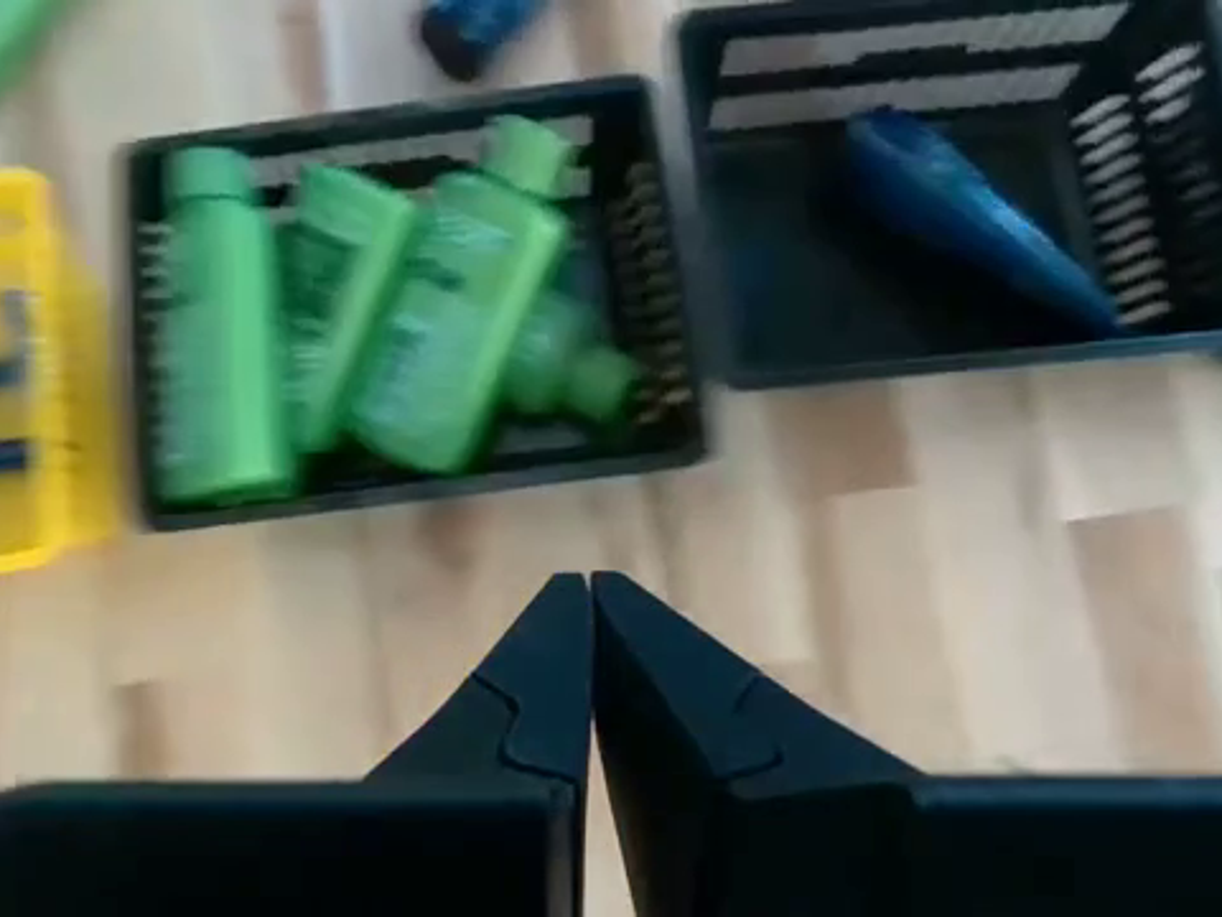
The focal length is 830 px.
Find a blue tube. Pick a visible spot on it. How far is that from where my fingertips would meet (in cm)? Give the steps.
Where the fingertips would meet: pixel (601, 601), depth ≈ 10.9 cm
Blue tube: pixel (976, 210), depth ≈ 23.9 cm
Forward = object depth - fingertip depth = 23.9 - 10.9 = 13.0 cm
Right of the fingertips ≈ 12.2 cm
Down from the fingertips ≈ -9.1 cm
Straight-line distance = √(forward² + right² + down²) = √(13.0² + 12.2² + (-9.1)²) = 20.0 cm
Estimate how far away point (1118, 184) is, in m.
0.258
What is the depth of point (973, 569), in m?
0.258
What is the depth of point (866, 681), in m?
0.254
